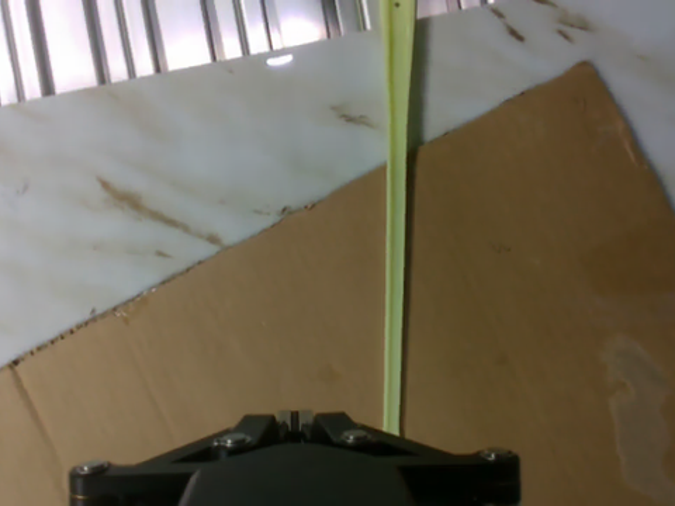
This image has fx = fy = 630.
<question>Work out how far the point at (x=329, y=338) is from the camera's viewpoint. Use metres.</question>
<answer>Approx. 0.413 metres</answer>
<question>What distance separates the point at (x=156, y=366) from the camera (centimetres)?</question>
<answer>Approx. 41.9 centimetres</answer>
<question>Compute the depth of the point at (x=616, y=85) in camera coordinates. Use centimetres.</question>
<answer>Approx. 41.1 centimetres</answer>
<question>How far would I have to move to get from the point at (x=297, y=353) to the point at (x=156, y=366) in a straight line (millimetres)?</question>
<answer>Approx. 95 millimetres</answer>
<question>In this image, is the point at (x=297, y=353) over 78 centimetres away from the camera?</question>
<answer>No</answer>
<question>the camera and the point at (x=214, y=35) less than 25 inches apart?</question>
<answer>Yes</answer>
